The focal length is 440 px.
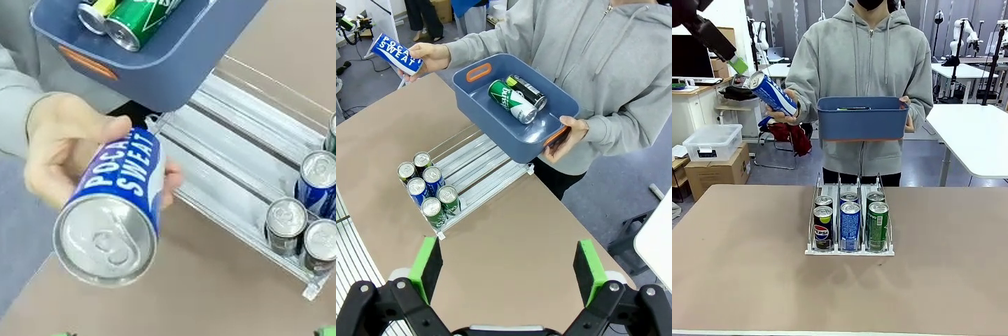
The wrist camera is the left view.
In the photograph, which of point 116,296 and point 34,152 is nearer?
point 34,152

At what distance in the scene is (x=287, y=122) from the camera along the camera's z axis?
27.72 inches

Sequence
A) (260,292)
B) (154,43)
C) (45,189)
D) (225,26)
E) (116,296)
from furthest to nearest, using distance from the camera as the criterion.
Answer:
(116,296)
(260,292)
(154,43)
(225,26)
(45,189)

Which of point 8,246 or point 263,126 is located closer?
point 263,126

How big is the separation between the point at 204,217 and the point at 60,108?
0.379 meters

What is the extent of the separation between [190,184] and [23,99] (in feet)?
1.220

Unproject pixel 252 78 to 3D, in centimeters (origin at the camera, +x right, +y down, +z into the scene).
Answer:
(14.7, -15.8, 75.6)

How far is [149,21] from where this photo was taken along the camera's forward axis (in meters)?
0.471

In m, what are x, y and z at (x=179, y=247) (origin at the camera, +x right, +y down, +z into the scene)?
(0.018, 0.121, 0.663)

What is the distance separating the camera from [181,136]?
73.4 centimetres

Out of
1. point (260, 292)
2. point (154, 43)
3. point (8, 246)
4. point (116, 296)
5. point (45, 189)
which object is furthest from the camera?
point (8, 246)

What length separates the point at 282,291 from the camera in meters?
0.604

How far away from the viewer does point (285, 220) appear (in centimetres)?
52.2

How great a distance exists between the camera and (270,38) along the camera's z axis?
2.573 feet

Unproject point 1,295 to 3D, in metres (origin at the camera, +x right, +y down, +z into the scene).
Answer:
(-0.682, 0.503, 1.651)

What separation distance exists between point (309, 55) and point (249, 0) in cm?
33.6

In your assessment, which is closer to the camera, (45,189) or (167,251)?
(45,189)

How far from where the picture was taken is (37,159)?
31.6cm

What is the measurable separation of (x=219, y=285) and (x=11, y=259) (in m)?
1.310

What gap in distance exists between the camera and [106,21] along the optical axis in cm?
47.6

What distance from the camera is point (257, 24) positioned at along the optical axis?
0.803 metres

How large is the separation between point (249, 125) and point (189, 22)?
10.45 inches

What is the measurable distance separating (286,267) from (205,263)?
0.120 meters
